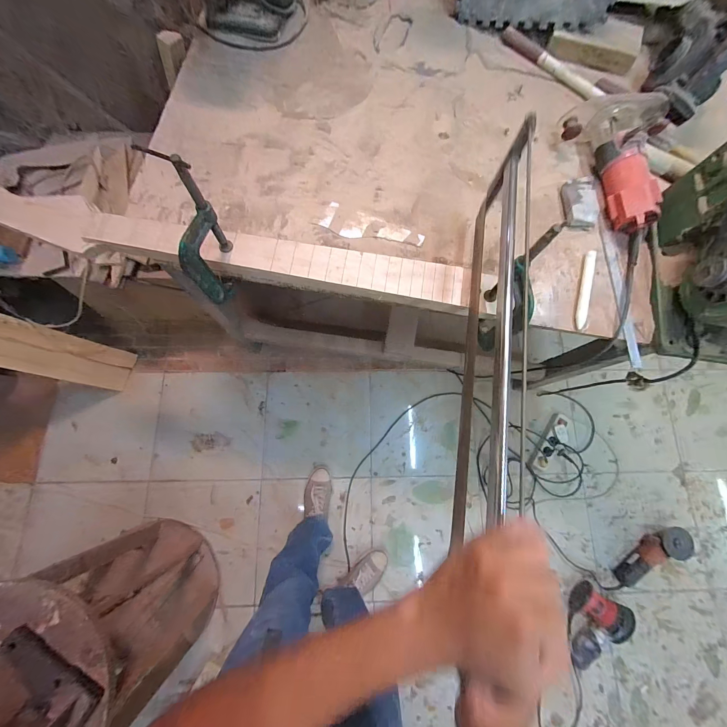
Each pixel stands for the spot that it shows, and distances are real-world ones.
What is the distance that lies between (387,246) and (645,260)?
46.8 centimetres

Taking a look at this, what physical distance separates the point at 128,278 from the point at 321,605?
1152mm

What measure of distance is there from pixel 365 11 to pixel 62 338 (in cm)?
125.5

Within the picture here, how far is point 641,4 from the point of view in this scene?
707 mm

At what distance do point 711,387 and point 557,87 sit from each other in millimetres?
1315

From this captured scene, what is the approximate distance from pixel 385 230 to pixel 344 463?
2.764ft

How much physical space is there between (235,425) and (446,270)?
0.985m

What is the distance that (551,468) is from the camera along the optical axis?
1.153 meters

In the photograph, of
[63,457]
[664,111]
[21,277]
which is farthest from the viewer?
[63,457]

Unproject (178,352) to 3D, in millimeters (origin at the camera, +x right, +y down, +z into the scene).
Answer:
(-730, -44, 1232)

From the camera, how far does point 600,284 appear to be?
0.568 metres

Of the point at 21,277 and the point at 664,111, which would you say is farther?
the point at 21,277

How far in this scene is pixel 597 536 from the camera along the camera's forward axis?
43.79 inches

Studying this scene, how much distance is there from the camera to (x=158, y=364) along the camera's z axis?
3.946 ft

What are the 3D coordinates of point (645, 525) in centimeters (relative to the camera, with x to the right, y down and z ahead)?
(101.0, 58.1, 111.6)

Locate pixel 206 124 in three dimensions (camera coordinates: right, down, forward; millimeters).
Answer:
(-309, -470, 614)

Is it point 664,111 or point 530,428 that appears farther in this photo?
point 530,428

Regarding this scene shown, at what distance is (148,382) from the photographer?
1.184 metres

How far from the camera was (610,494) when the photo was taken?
115.1 centimetres

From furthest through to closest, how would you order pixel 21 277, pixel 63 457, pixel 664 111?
pixel 63 457
pixel 21 277
pixel 664 111

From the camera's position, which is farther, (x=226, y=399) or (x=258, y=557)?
(x=226, y=399)

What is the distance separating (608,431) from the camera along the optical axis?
119.8cm

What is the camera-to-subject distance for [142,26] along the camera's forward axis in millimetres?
898
